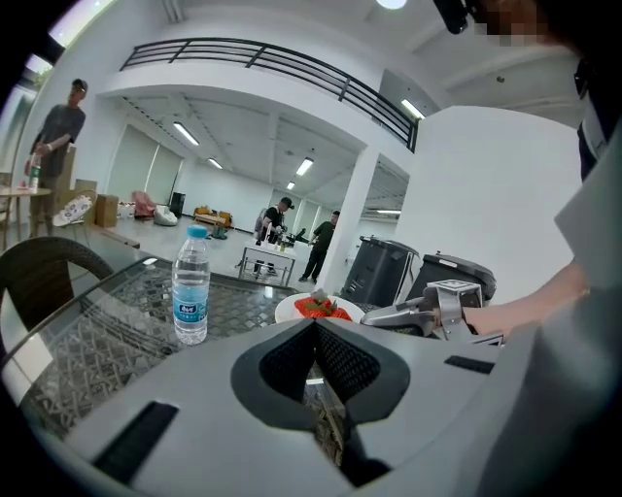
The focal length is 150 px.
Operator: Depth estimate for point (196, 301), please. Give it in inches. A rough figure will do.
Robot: Looks like 7 inches.
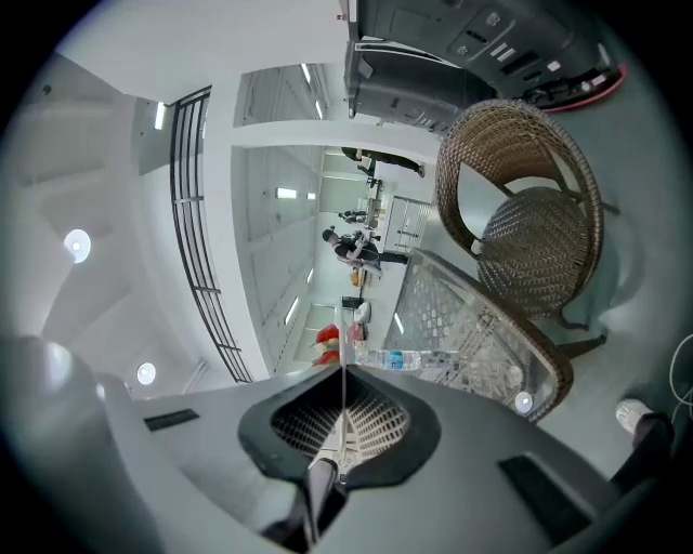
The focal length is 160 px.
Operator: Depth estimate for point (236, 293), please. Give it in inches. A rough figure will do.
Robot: Looks like 82 inches.
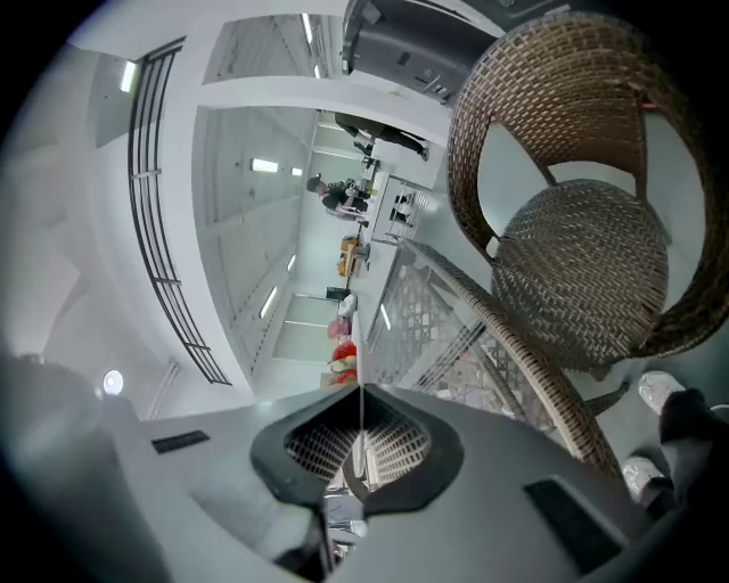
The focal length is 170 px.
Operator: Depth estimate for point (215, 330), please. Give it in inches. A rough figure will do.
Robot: Looks like 79 inches.
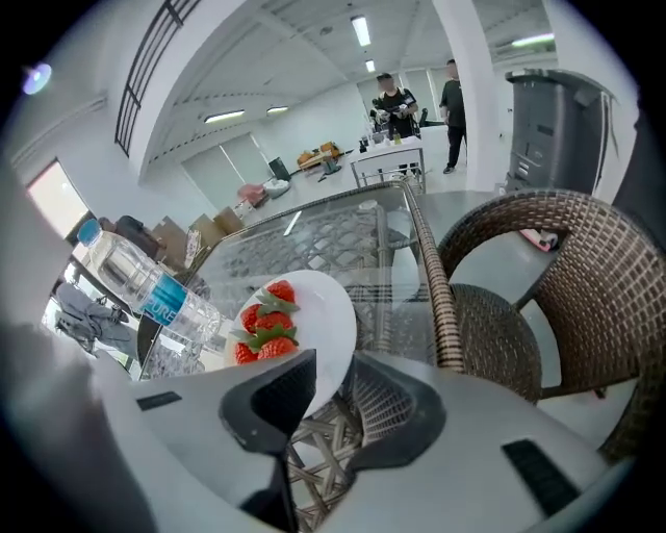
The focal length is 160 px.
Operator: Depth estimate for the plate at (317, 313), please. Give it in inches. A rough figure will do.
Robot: Looks like 6 inches.
